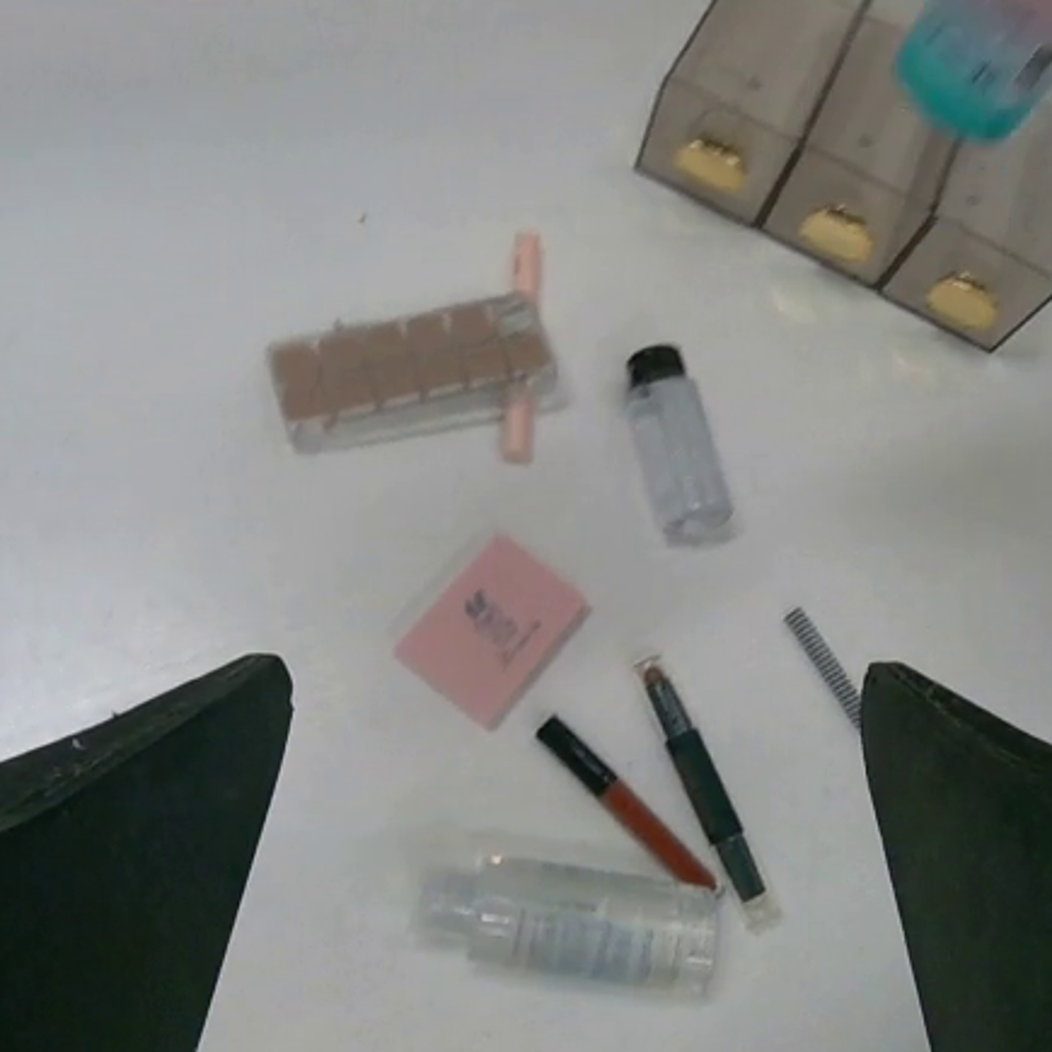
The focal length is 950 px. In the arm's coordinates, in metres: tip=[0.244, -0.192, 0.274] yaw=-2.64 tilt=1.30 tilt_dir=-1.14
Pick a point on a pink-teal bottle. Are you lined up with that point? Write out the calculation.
Pink-teal bottle: pixel (992, 39)
Spot straight below the gripper: (429, 860)
Gap right in the picture ~ 0.118 m
Gap up in the picture ~ 0.196 m
Picture right, in the arm's axes = (cos(yaw), sin(yaw)) = (cos(-2.64), sin(-2.64)) = (-0.877, -0.481)
Picture up, in the arm's axes = (-sin(yaw), cos(yaw)) = (0.481, -0.877)
Move = gap right * picture right + gap up * picture up = 0.118 * (-0.877, -0.481) + 0.196 * (0.481, -0.877) = (-0.009, -0.229) m
Goal = tip + move = (0.244, -0.192) + (-0.009, -0.229) = (0.235, -0.421) m
Distance to move = sqrt((-0.009)**2 + (-0.229)**2) = 0.229 m
Lined up (within 0.02 m)? 0.229 >= 0.02, so no
